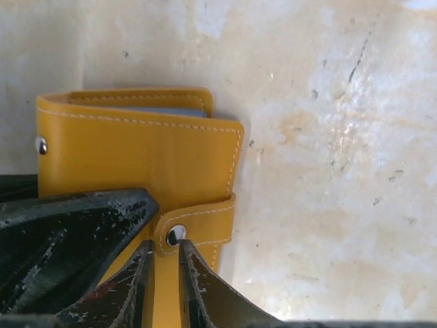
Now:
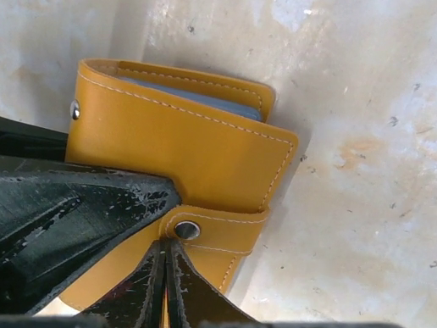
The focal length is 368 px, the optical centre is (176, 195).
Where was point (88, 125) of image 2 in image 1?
[57, 156]
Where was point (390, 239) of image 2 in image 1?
[338, 191]
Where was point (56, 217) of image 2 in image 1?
[48, 252]
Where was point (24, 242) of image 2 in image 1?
[22, 286]
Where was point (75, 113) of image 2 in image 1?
[43, 147]
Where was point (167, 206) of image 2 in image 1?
[148, 214]
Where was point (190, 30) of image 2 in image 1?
[125, 54]
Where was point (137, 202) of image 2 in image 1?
[121, 218]
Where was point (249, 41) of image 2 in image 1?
[181, 54]
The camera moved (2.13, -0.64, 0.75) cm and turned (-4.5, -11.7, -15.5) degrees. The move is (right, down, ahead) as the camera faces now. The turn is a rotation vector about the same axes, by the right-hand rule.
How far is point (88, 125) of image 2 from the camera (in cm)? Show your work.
Match in image 1: (57, 156)
Lens distortion: small
Corrected for the turn = (57, 156) rotated by (4.5, 11.7, 15.5) degrees = (152, 109)
Parallax in x = 152 - 88 = 64 px
Pixels from centre = 152 - 176 = -24 px
Depth = (focal length * move right - pixels from centre * move ahead) / parallax = (368 * 2.13 - (-24) * 0.75) / 64 = (783.84 - (-18)) / 64 = 801.84 / 64 = 12.5 cm
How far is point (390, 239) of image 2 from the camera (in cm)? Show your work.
Match in image 1: (338, 191)
Lens distortion: small
Corrected for the turn = (338, 191) rotated by (4.5, 11.7, 15.5) degrees = (435, 220)
Parallax in x = 435 - 390 = 45 px
Pixels from centre = 435 - 176 = 259 px
Depth = (focal length * move right - pixels from centre * move ahead) / parallax = (368 * 2.13 - 259 * 0.75) / 45 = (783.84 - 194.25) / 45 = 589.59 / 45 = 13.1 cm
